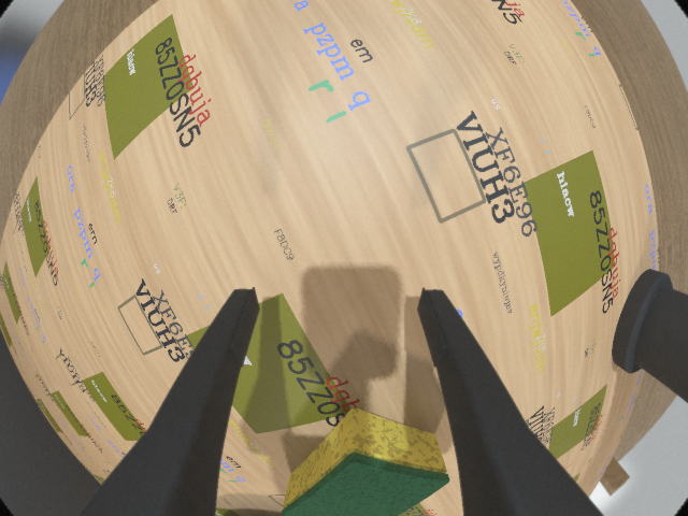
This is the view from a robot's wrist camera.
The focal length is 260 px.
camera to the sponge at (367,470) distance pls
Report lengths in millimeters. The sponge at (367,470) sits about 93 mm away.
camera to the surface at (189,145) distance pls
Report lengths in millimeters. The surface at (189,145) sits about 108 mm away.
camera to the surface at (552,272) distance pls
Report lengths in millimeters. The surface at (552,272) sits about 113 mm away.
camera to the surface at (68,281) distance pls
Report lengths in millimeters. The surface at (68,281) sits about 128 mm away.
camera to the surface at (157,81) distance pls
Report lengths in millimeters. The surface at (157,81) sits about 101 mm away.
